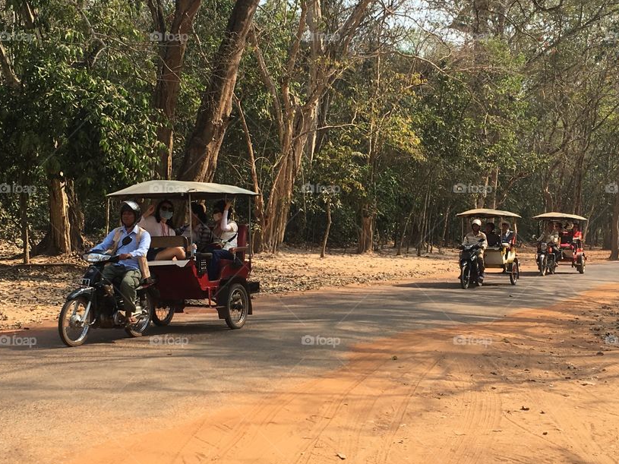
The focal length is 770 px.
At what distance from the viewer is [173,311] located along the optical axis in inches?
448

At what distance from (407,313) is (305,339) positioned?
3658mm

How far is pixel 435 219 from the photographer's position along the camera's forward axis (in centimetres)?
3762

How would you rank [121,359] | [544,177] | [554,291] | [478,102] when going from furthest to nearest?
[544,177], [478,102], [554,291], [121,359]

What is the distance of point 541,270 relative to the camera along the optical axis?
24027 millimetres

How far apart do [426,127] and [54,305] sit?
21.0 metres

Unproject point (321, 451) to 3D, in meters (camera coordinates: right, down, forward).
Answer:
(0.09, 1.61, 5.64)

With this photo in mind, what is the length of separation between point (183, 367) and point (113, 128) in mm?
10103

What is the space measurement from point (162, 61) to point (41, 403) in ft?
44.2

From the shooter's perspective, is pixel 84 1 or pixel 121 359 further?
pixel 84 1

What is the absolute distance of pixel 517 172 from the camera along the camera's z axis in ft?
124

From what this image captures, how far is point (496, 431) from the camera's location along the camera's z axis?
631cm

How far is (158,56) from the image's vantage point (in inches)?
773

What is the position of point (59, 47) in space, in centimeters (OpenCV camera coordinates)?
(-556, -411, 1709)

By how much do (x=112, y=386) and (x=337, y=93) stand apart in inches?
820

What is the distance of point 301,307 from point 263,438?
26.6 feet

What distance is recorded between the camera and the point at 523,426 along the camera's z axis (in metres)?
6.50

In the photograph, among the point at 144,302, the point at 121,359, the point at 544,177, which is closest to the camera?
the point at 121,359

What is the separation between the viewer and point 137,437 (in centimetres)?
576

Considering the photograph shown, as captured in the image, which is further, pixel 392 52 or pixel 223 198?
pixel 392 52

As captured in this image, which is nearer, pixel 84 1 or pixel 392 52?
pixel 84 1

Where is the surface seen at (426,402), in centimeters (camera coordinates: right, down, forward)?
(110, 160, 722)

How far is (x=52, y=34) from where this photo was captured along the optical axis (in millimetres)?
18291
